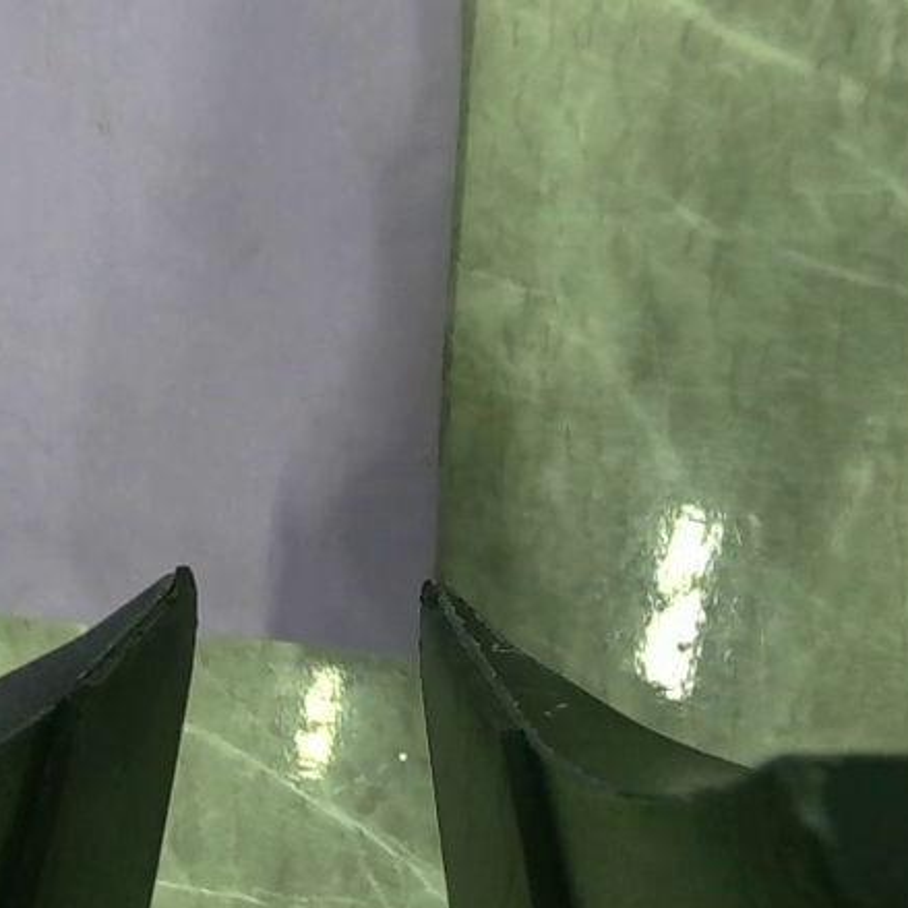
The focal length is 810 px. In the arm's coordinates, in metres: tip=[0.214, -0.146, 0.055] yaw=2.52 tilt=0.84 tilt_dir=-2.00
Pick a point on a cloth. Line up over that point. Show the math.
Cloth: pixel (63, 290)
Where the gripper would land: (357, 564)
Offset right in the image ≈ -0.075 m
Offset up in the image ≈ 0.067 m
Image right, in the arm's axes = (cos(yaw), sin(yaw)) = (cos(2.52), sin(2.52)) = (-0.813, 0.582)
Image up, in the arm's axes = (-sin(yaw), cos(yaw)) = (-0.582, -0.813)
Move = offset right * image right + offset up * image up = -0.075 * (-0.813, 0.582) + 0.067 * (-0.582, -0.813) = (0.022, -0.098) m
Goal = tip + move = (0.214, -0.146) + (0.022, -0.098) = (0.236, -0.244) m
Distance to move = sqrt(0.022^2 + (-0.098)^2) = 0.100 m
Already lined up (within 0.02 m)? 0.100 >= 0.02, so no
